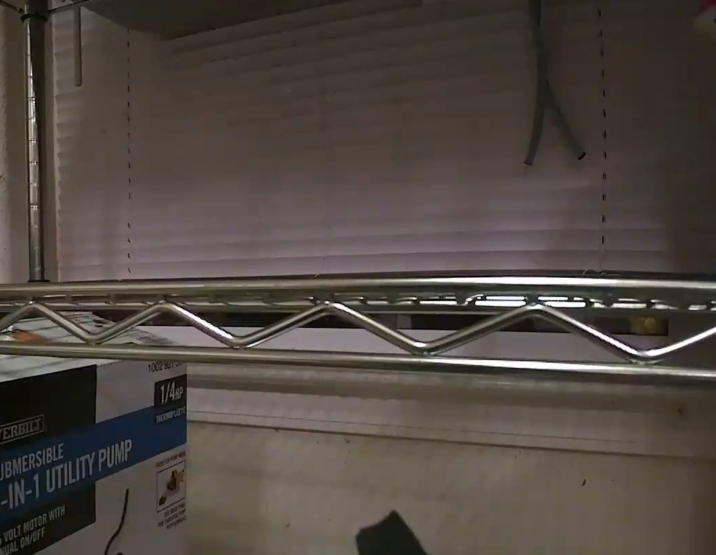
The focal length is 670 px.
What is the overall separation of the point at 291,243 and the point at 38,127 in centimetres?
33.5

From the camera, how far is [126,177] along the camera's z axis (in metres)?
0.893

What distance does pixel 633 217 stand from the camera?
0.748 metres

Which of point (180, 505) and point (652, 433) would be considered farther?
point (652, 433)

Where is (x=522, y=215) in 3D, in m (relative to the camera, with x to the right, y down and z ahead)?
(0.175, -0.067, 0.777)

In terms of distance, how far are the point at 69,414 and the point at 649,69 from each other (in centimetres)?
65.9

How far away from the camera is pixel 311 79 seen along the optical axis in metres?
0.833

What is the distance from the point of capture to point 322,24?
2.712ft

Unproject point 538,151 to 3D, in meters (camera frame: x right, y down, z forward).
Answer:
(0.190, -0.133, 0.771)

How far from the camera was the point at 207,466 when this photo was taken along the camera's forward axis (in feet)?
2.524

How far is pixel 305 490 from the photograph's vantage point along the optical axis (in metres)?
0.745

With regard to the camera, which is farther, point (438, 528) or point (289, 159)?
point (289, 159)

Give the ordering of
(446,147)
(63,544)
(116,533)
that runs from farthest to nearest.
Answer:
(446,147), (116,533), (63,544)

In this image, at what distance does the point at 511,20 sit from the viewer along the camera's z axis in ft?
2.536

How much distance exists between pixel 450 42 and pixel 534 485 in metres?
0.476

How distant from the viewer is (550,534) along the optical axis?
27.67 inches

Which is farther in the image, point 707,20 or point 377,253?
point 377,253

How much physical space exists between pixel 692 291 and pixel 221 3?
710 mm

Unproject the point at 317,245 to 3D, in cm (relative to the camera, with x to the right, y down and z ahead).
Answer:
(-4.4, -4.2, 83.4)

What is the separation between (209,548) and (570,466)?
0.413 metres

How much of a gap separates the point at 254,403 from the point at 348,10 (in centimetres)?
46.6

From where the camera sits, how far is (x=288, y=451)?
0.751 m

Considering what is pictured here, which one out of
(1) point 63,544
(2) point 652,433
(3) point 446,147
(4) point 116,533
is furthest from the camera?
(3) point 446,147
